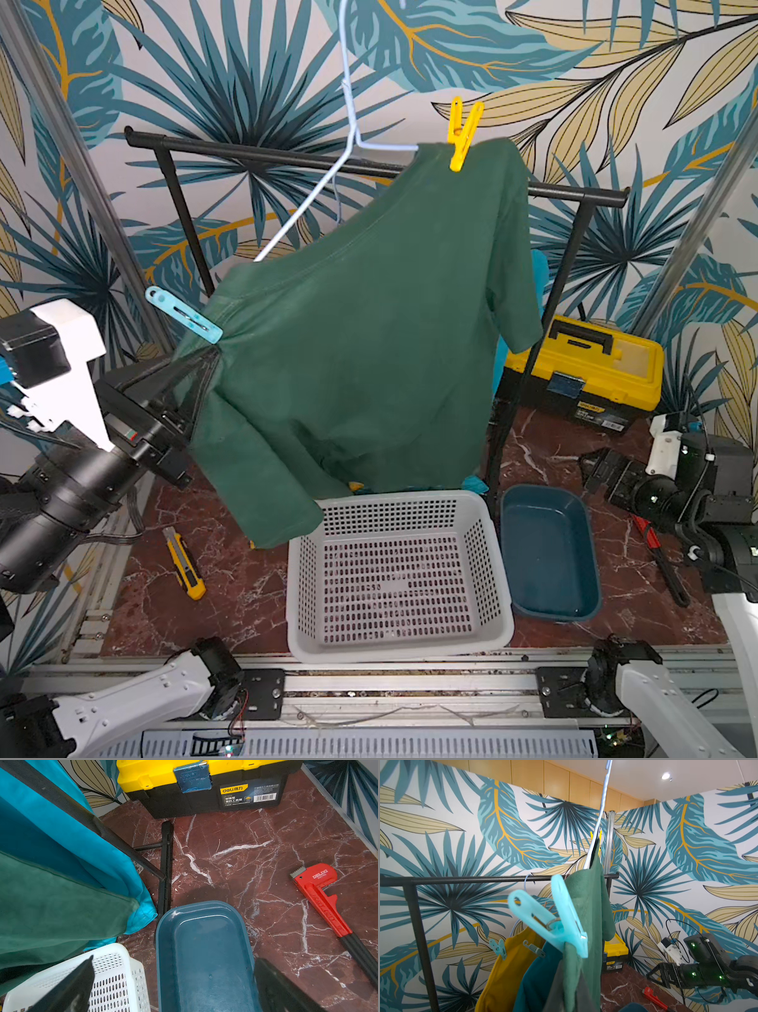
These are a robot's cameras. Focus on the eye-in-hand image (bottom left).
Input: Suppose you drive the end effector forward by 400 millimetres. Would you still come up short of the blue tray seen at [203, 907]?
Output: No.
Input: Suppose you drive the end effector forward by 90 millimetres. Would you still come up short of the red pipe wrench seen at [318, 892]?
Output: Yes.
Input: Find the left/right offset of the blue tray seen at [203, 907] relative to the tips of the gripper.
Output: Right: 5.7 centimetres.
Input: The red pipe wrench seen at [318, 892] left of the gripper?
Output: No.
